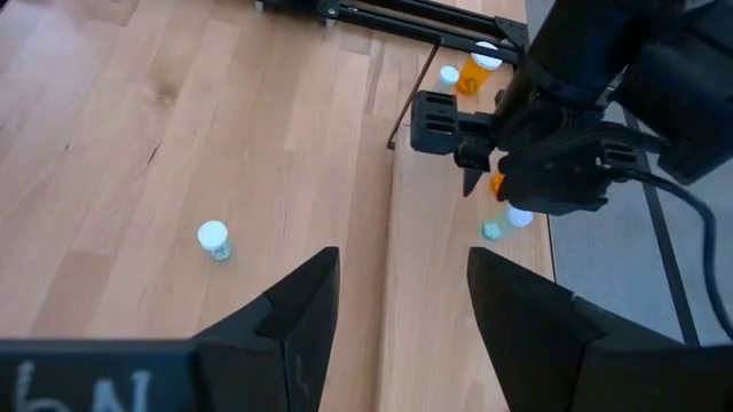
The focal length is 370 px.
Suppose the image is mirrored so that its top and bottom trade places. Is the white cap @ <212, 230> then on the left or right side?
left
First claim: the pale yellowish medicine bottle @ <482, 64> is not nearer the camera than the white cap @ <212, 230>. Second claim: the white cap @ <212, 230> is not nearer the camera than the pale yellowish medicine bottle @ <482, 64>. Which is accurate, the first claim or the second claim?
the first claim
With focus locked on the white cap @ <212, 230>, does the pale yellowish medicine bottle @ <482, 64> sit in front of the focus or behind the focus?
behind the focus
Suppose the picture is mirrored left-to-right. Is the white cap @ <212, 230> then to the left or right of the pale yellowish medicine bottle @ <482, 64>?
right
